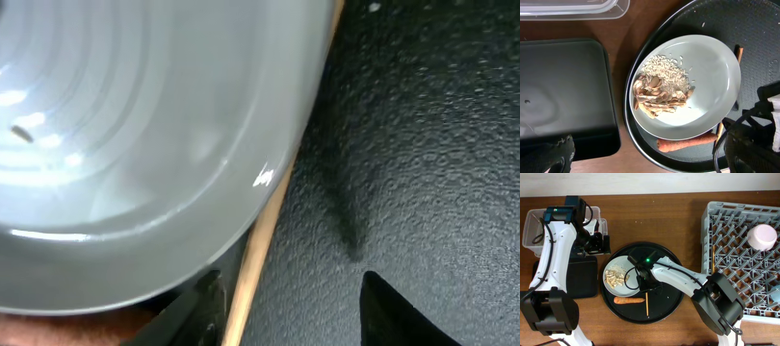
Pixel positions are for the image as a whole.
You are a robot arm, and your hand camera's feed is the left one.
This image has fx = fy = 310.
<question>In the wrist view, how should the gripper be shifted to sit in line with the large round black tray near <444, 144> in inches?</question>
<answer>1.7 to the right and 1.7 up</answer>
<question>Figure out the three-component gripper-frame offset to the chopstick near <270, 221>. Measure in inches.</question>
<answer>0.2 to the left, 0.6 up and 0.5 forward</answer>
<question>How far is it, along the gripper's heading, from the fingertips to the large round black tray near <444, 144> in inches?</question>
<answer>0.4</answer>
